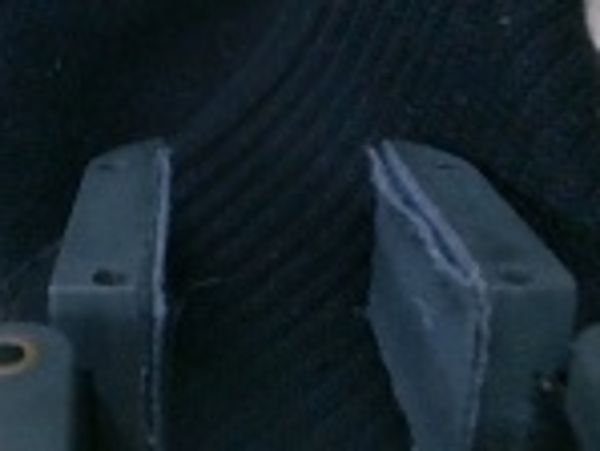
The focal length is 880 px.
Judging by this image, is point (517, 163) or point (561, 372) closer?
point (561, 372)

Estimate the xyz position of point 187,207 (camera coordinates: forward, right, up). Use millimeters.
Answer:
(99, -13, 2)

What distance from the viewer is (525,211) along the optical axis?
0.094 meters

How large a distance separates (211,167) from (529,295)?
42 mm

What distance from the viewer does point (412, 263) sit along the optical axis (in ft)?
0.284

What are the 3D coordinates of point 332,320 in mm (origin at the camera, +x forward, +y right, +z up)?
(95, 3, -10)

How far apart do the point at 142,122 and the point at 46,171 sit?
0.014 m

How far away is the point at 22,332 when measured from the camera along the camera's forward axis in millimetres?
69

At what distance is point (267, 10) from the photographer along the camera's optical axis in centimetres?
11.5

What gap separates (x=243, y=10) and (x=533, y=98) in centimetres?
4.1

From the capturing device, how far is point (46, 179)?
4.17 inches

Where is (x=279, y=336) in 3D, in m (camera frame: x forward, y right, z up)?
(0.094, -0.002, -0.012)

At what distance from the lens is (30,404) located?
62 millimetres

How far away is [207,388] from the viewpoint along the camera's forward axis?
0.092 metres

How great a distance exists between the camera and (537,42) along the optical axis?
98 millimetres

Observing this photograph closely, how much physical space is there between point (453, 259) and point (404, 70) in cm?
3.1

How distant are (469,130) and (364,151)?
0.038 ft

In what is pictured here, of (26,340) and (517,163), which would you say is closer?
(26,340)

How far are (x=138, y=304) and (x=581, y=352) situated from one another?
3.5 cm

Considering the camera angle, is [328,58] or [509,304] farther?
[328,58]

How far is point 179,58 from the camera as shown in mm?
114
